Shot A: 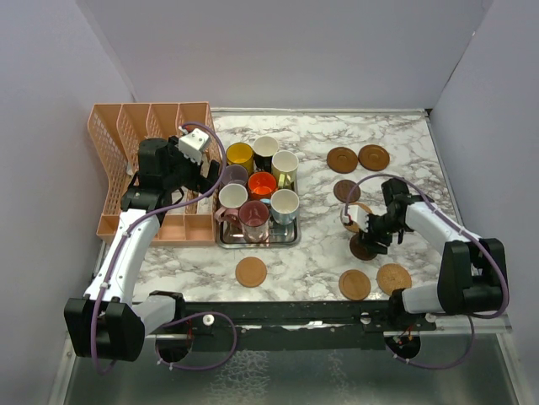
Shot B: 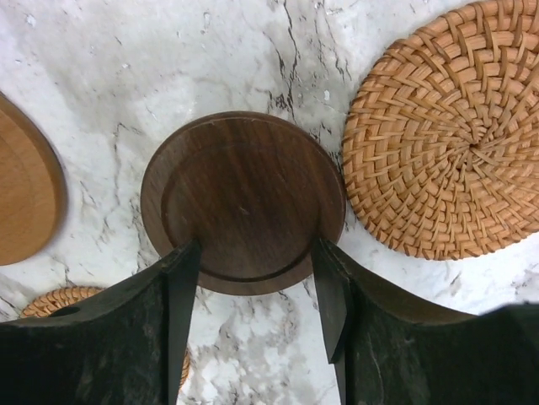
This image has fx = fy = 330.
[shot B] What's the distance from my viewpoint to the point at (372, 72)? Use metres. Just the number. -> 0.121
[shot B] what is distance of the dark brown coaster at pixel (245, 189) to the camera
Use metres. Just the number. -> 0.135
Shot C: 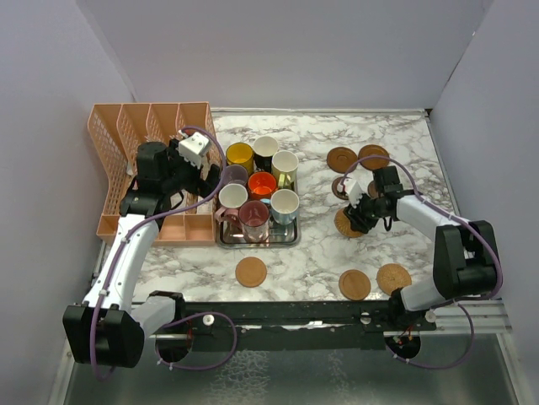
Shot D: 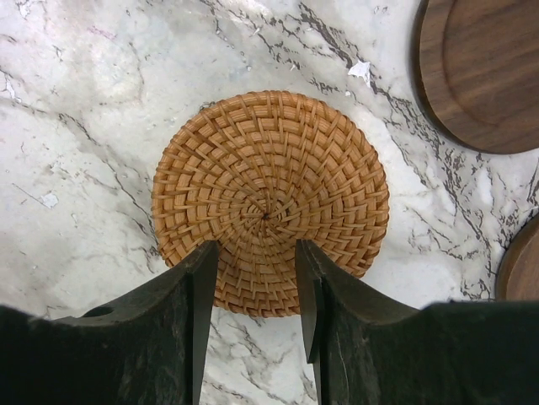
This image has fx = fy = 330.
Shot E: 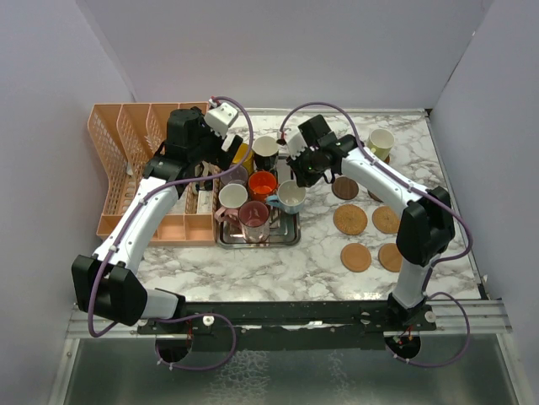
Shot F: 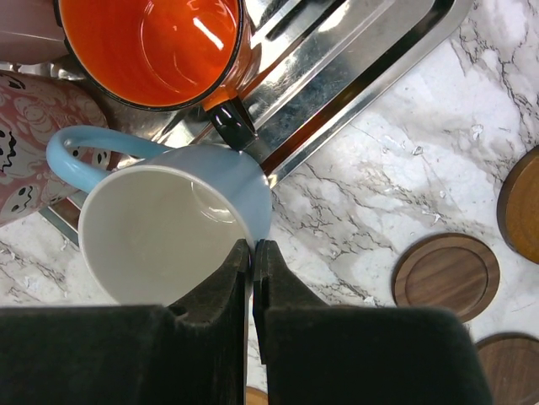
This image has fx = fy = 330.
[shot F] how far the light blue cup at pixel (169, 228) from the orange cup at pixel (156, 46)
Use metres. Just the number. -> 0.127
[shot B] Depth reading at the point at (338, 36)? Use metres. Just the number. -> 0.119
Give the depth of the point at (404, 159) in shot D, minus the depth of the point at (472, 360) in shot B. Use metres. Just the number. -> 0.106
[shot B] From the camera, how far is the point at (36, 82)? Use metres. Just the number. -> 0.128
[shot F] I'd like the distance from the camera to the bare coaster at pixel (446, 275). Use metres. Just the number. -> 0.277
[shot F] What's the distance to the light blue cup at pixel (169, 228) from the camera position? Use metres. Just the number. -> 0.197
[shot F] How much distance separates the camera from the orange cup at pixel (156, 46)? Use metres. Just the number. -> 0.226
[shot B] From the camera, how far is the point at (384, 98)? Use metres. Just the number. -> 0.124
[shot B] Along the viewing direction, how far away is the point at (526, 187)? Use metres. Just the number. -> 0.141
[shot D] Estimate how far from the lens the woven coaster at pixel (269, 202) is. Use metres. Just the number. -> 0.149
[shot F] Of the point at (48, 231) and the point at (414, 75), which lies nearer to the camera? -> point at (414, 75)
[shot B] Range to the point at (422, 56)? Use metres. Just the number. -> 0.117
